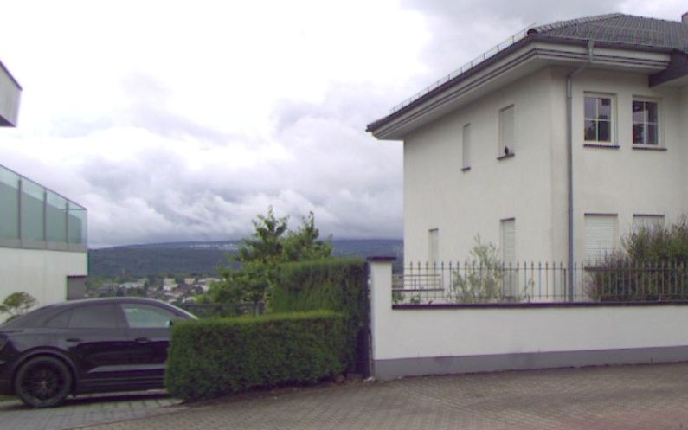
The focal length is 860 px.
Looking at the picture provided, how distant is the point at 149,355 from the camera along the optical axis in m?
13.5

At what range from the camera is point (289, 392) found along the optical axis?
1204 centimetres

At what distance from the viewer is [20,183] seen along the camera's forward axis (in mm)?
21970

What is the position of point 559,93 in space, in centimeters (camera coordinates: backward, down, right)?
(-2021, -278, 517)

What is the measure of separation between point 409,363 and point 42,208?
13362mm

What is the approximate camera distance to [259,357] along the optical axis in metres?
11.9

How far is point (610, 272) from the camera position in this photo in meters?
18.8

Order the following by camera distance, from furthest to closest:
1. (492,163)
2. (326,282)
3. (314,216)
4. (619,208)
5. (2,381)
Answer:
(314,216) > (492,163) > (619,208) > (326,282) > (2,381)

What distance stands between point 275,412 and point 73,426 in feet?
7.36

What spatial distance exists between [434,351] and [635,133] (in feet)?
33.0

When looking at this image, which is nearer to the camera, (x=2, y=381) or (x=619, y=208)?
(x=2, y=381)

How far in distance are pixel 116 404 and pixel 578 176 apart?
1210 centimetres

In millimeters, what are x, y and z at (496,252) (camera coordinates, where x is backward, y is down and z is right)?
(-23171, 973, 4206)

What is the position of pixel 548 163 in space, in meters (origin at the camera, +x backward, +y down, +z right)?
(-20.35, -1.20, 4.95)

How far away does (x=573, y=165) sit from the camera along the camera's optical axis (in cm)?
2011

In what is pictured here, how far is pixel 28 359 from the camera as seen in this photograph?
1324cm

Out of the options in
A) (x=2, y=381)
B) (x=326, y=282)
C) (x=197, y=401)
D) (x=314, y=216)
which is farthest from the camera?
(x=314, y=216)

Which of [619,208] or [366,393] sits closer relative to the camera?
[366,393]

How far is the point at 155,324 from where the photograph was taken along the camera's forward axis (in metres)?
13.6

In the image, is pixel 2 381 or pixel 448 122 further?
pixel 448 122

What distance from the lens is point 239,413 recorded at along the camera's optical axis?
1033cm

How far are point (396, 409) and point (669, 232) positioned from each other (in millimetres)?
10730

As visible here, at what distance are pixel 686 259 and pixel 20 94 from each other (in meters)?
19.1
